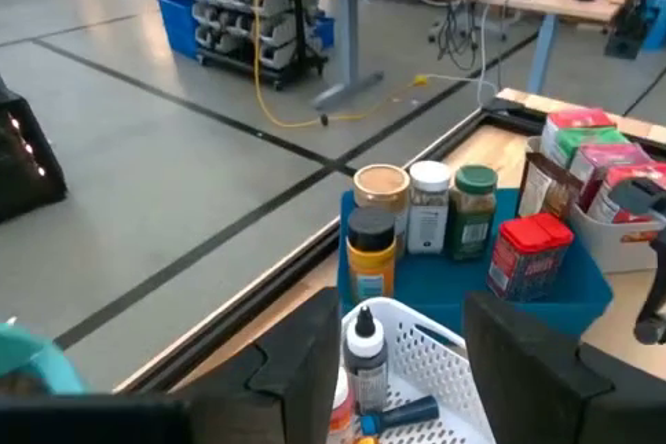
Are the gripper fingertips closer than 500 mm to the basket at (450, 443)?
yes

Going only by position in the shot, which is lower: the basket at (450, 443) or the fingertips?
the basket at (450, 443)

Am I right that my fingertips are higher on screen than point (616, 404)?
yes

